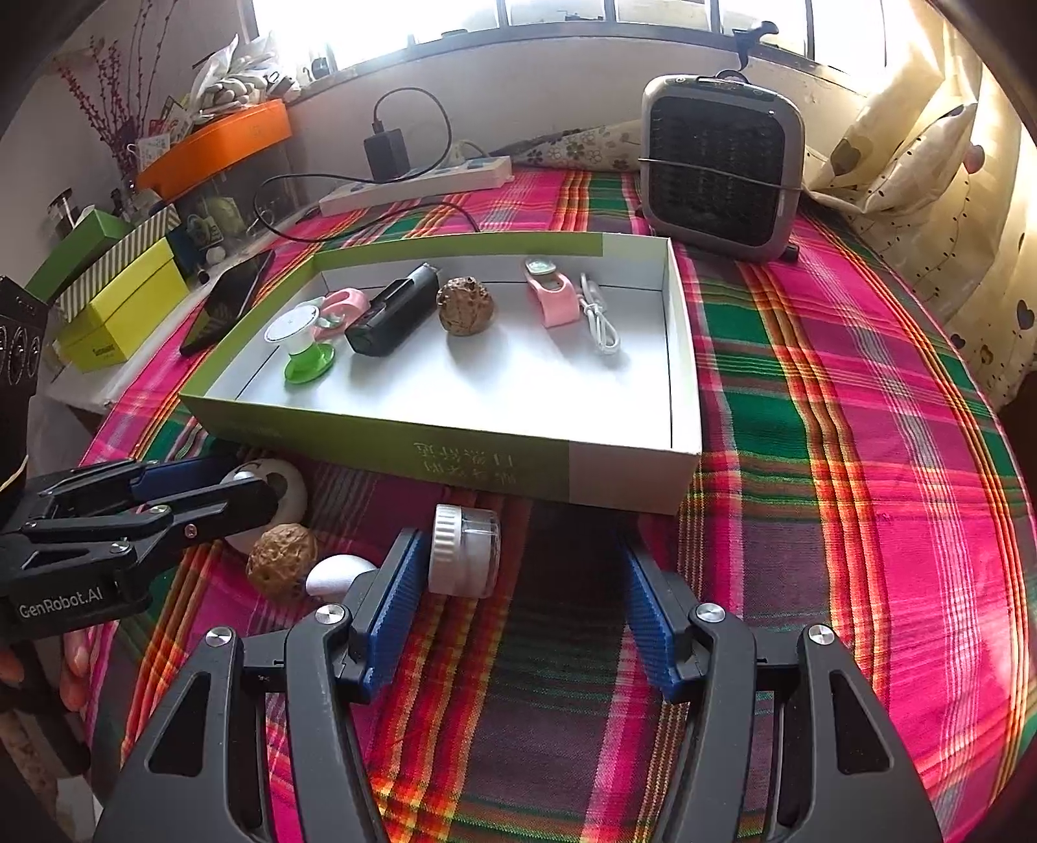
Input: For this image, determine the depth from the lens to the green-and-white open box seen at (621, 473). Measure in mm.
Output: 115 mm.
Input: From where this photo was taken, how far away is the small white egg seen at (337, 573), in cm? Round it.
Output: 11 cm.
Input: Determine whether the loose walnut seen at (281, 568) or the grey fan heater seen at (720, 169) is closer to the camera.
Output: The loose walnut.
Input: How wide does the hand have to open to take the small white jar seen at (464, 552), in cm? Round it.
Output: 2 cm.
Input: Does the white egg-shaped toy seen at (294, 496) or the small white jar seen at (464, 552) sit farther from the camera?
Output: The white egg-shaped toy.
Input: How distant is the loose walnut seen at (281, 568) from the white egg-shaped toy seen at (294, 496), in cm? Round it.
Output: 4 cm.
